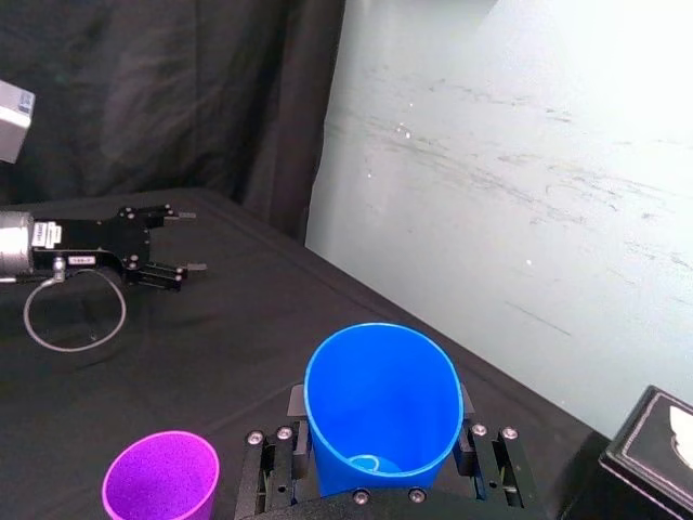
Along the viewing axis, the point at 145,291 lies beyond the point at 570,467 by 14.6 cm.
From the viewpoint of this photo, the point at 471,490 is 37.0 cm away.
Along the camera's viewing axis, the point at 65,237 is 39.2 cm out.
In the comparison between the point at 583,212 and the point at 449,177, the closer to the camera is the point at 583,212.
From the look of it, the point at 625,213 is 61.2 cm from the camera.
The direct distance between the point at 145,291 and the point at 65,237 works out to 17.2 cm.
